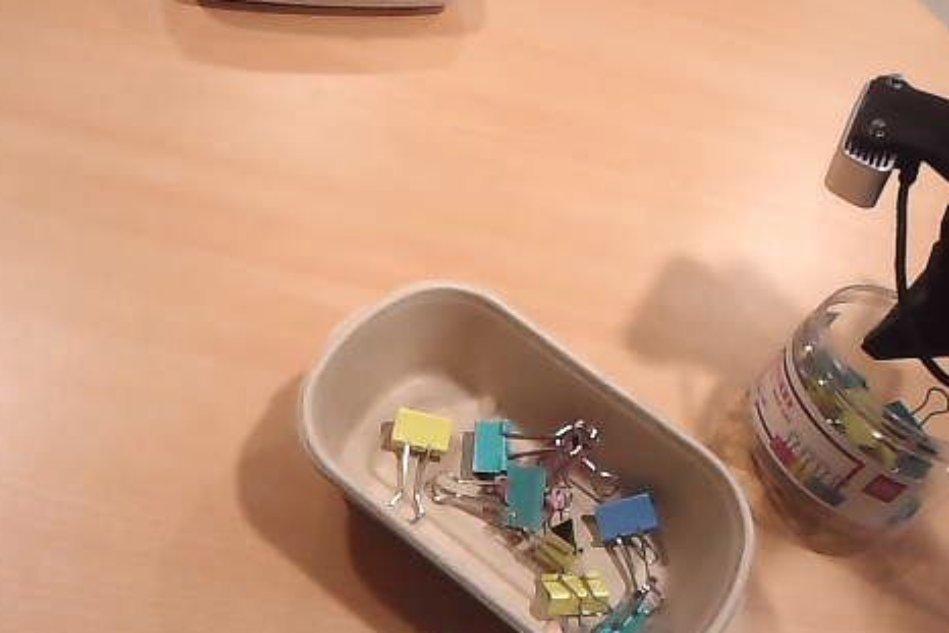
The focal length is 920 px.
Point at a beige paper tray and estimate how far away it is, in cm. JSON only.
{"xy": [440, 347], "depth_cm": 42.1}
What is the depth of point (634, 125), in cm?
57.0
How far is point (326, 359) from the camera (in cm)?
36.8
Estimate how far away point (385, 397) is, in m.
0.414
